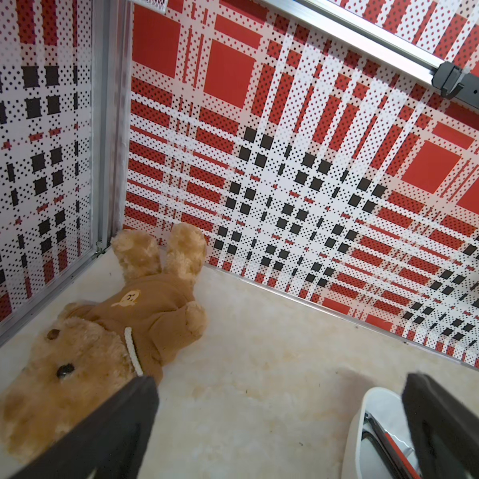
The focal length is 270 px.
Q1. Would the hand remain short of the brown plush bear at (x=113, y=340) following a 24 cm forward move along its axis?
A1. Nope

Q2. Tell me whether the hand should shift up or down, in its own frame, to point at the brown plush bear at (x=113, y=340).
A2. Down

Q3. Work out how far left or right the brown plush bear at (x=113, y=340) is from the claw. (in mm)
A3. Left 179 mm

